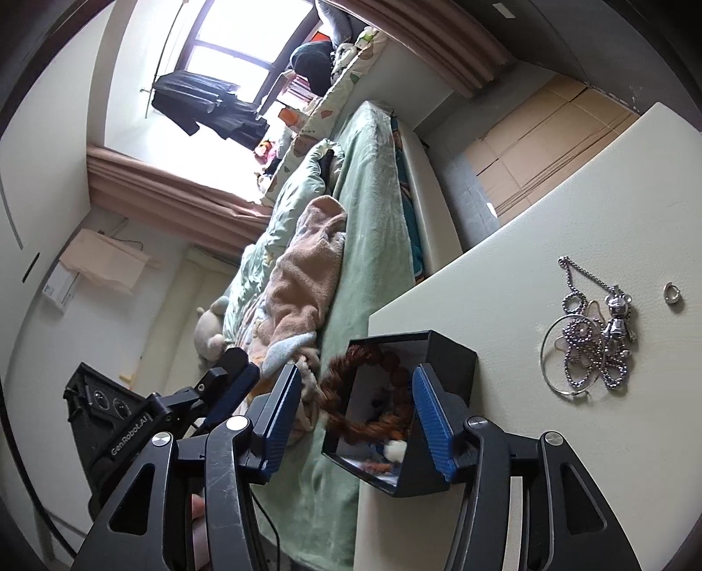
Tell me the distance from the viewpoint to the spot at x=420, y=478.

147 mm.

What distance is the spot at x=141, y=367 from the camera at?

1657 mm.

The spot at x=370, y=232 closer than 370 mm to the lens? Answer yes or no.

No.

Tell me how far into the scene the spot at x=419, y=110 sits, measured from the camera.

1270 mm.

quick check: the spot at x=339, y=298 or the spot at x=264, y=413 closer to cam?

The spot at x=264, y=413.

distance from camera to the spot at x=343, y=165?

820 mm.

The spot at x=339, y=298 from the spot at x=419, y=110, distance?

1440 mm.

